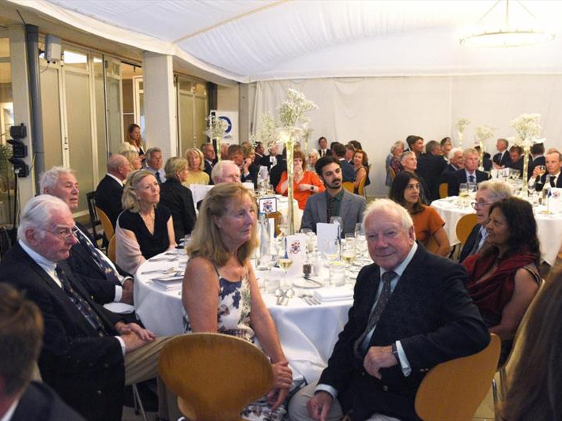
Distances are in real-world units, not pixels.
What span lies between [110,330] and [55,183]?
1.72 metres

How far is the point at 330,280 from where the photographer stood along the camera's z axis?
3.32 meters

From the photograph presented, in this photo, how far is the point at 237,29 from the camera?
11156 mm

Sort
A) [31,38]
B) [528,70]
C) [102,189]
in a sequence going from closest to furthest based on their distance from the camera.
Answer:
[102,189], [31,38], [528,70]

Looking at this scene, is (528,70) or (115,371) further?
(528,70)

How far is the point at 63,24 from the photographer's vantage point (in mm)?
7206

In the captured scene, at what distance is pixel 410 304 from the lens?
2.37m

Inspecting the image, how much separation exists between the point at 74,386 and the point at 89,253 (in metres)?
1.43

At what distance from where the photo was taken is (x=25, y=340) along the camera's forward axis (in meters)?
1.09

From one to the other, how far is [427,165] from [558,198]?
325cm

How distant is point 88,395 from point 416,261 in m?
1.60

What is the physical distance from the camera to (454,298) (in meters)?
2.30

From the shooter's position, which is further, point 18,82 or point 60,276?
point 18,82

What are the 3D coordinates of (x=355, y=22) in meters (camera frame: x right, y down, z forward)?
(1.75, -4.42, 13.38)

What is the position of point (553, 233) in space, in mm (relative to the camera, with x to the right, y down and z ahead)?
(2903, 244, 6085)

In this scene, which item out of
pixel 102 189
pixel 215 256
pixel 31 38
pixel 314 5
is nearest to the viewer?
pixel 215 256

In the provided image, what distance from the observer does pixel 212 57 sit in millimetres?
11712

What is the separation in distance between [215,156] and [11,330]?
31.0ft

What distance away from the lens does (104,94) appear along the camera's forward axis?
1047 centimetres

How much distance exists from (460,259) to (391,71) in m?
11.6

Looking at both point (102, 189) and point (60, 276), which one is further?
point (102, 189)

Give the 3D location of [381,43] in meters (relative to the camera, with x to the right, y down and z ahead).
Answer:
(2.65, -4.41, 15.05)

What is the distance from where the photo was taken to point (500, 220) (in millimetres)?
2918
